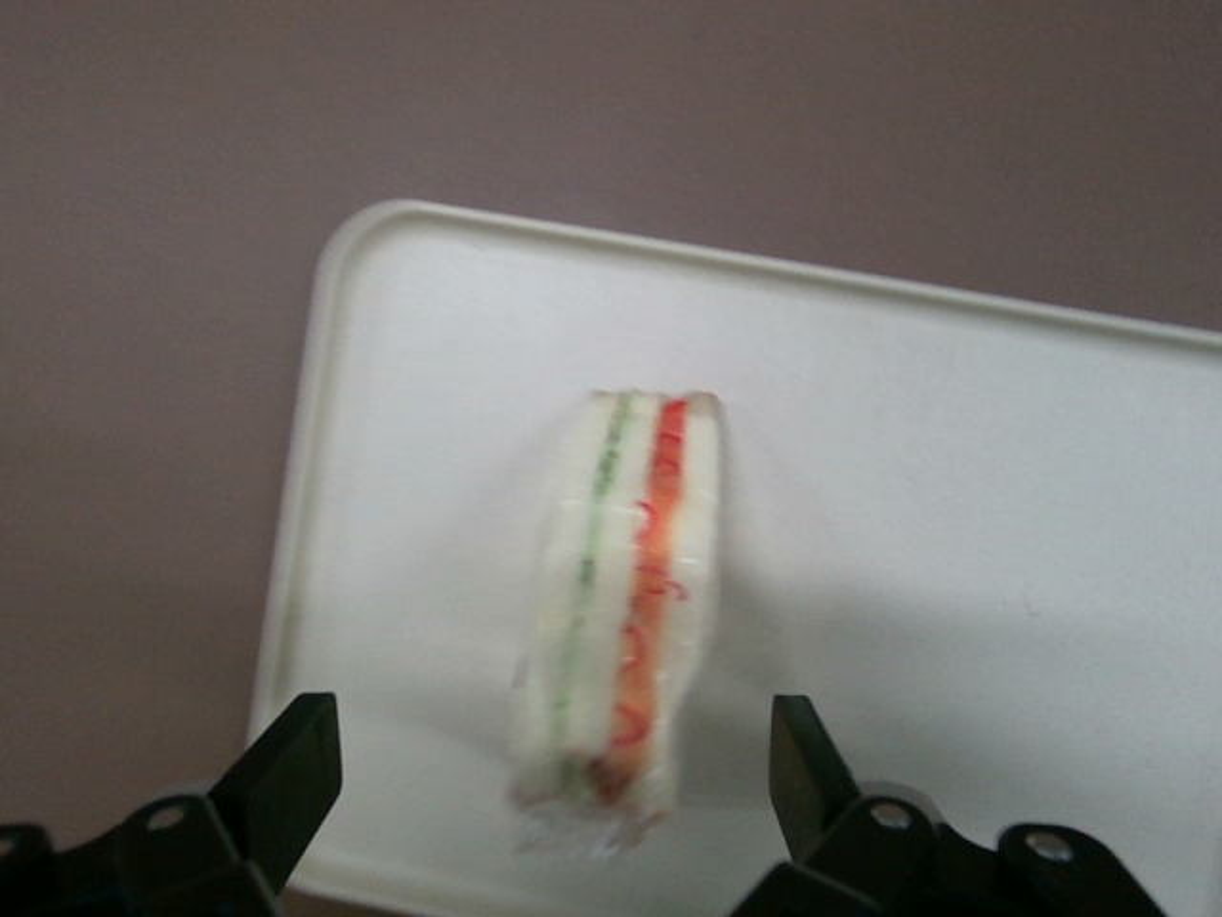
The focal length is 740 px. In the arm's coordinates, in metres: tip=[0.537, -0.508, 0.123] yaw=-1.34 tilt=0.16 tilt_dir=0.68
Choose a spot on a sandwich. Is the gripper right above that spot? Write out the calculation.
Sandwich: at (621, 602)
Spot straight below the gripper: (583, 652)
Offset right in the picture ≈ 0.010 m
Offset up in the picture ≈ 0.012 m
Picture right, in the arm's axes = (cos(yaw), sin(yaw)) = (cos(-1.34), sin(-1.34)) = (0.229, -0.973)
Picture up, in the arm's axes = (-sin(yaw), cos(yaw)) = (0.973, 0.229)
Move = offset right × picture right + offset up × picture up = 0.010 × (0.229, -0.973) + 0.012 × (0.973, 0.229) = (0.014, -0.007) m
New position = tip + move = (0.537, -0.508) + (0.014, -0.007) = (0.551, -0.515) m
Length of the move = √(0.014² + (-0.007)²) = 0.016 m
Lined up (within 0.02 m)? 0.016 < 0.02, so yes
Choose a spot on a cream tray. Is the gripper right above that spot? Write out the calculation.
Cream tray: at (955, 518)
Spot straight below the gripper: (583, 652)
Offset right in the picture ≈ 0.130 m
Offset up in the picture ≈ 0.029 m
Picture right, in the arm's axes = (cos(yaw), sin(yaw)) = (cos(-1.34), sin(-1.34)) = (0.229, -0.973)
Picture up, in the arm's axes = (-sin(yaw), cos(yaw)) = (0.973, 0.229)
Move = offset right × picture right + offset up × picture up = 0.130 × (0.229, -0.973) + 0.029 × (0.973, 0.229) = (0.058, -0.120) m
New position = tip + move = (0.537, -0.508) + (0.058, -0.120) = (0.595, -0.628) m
Length of the move = √(0.058² + (-0.120)²) = 0.133 m
Lined up (within 0.02 m)? 0.133 ≥ 0.02, so no
